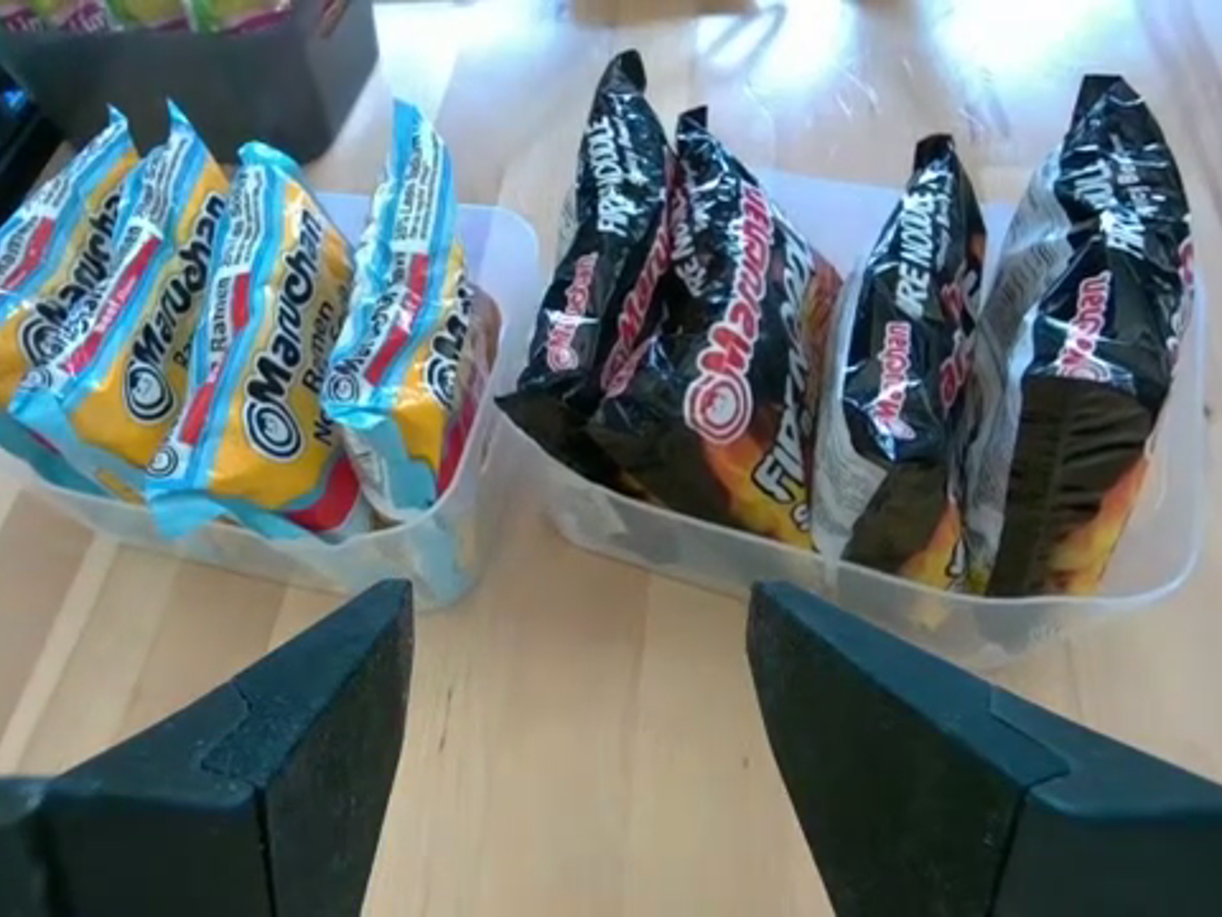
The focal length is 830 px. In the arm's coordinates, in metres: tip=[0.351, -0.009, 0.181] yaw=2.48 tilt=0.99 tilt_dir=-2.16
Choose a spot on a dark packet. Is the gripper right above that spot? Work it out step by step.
Dark packet: at (599, 309)
Going straight down, the gripper lands at: (597, 873)
Error right in the picture ≈ 0.010 m
Error up in the picture ≈ 0.128 m
Picture right, in the arm's axes = (cos(yaw), sin(yaw)) = (cos(2.48), sin(2.48)) = (-0.789, 0.614)
Picture up, in the arm's axes = (-sin(yaw), cos(yaw)) = (-0.614, -0.789)
Move = error right × picture right + error up × picture up = 0.010 × (-0.789, 0.614) + 0.128 × (-0.614, -0.789) = (-0.086, -0.095) m
Goal = tip + move = (0.351, -0.009) + (-0.086, -0.095) = (0.265, -0.104) m
Distance to move = √((-0.086)² + (-0.095)²) = 0.128 m
Lined up (within 0.02 m)? 0.128 ≥ 0.02, so no
